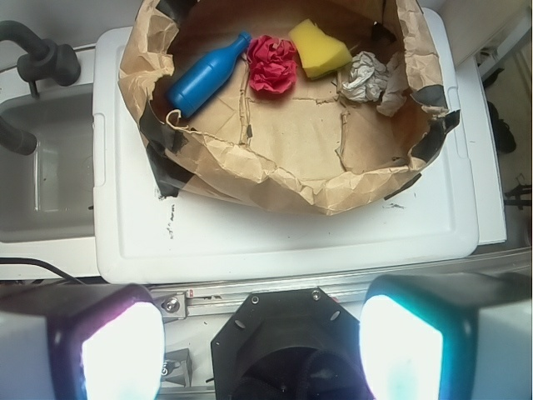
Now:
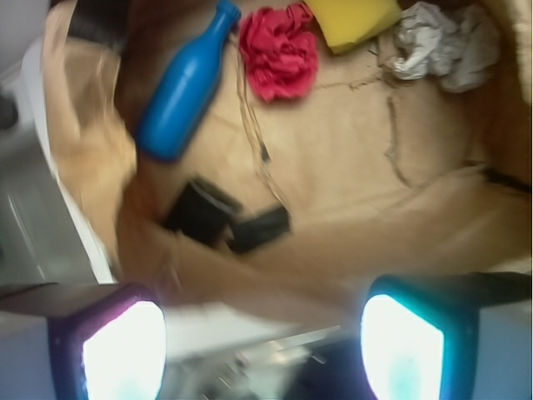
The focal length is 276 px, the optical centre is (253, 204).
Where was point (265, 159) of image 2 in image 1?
[249, 135]
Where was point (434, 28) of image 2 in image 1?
[369, 66]
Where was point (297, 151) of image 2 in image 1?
[273, 135]
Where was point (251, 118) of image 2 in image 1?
[246, 106]
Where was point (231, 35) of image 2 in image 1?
[244, 54]
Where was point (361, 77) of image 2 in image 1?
[324, 97]
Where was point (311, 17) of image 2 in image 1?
[295, 51]
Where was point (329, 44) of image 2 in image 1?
[303, 66]
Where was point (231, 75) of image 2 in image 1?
[239, 79]
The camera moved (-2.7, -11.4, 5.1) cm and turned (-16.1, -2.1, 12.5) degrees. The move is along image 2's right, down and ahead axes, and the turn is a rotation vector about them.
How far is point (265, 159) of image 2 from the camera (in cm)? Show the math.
Match in image 1: (249, 135)
Lens distortion: small
With the camera's turn undone = (249, 135) rotated by (16.1, 2.1, -12.5) degrees = (233, 46)
Shift in y = 46 − 159 = -113 px
Pixels from centre = 46 − 204 = -158 px
Depth = (focal length × move down − pixels from centre × move ahead) ÷ shift = (276 × (-11.4) − (-158) × 5.1) ÷ (-113) = (-3146.4 − (-805.8)) ÷ (-113) = -2340.6 ÷ (-113) = 20.7 cm
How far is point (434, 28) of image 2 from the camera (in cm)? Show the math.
Match in image 1: (369, 66)
Lens distortion: too large to triangulate
Depth ≈ 15.8 cm
